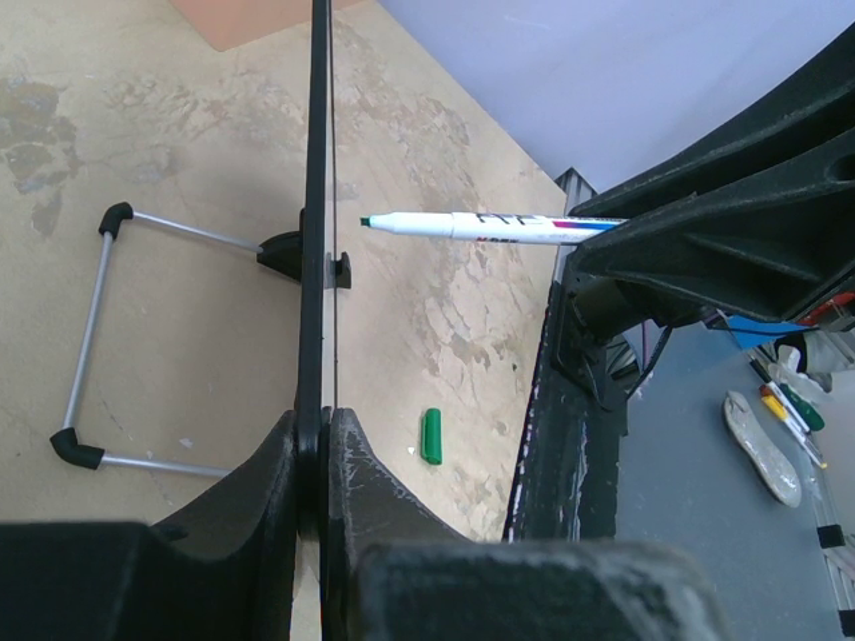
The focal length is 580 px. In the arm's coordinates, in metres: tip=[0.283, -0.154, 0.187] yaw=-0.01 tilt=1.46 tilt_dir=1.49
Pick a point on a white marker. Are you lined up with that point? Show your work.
White marker: at (488, 227)
Spot straight below the gripper: (132, 555)
Offset right in the picture: about 0.052 m
Offset up in the picture: about 0.080 m
Picture right, in the arm's axes = (cos(yaw), sin(yaw)) = (cos(-0.01), sin(-0.01)) = (1.000, -0.010)
Picture up, in the arm's axes = (-sin(yaw), cos(yaw)) = (0.010, 1.000)
Move = offset right * picture right + offset up * picture up = 0.052 * (1.000, -0.010) + 0.080 * (0.010, 1.000) = (0.053, 0.079) m
New position = tip + move = (0.283, -0.154) + (0.053, 0.079) = (0.336, -0.075) m
Distance to move = sqrt(0.053^2 + 0.079^2) = 0.095 m
Lined up (within 0.02 m)? 0.095 >= 0.02, so no
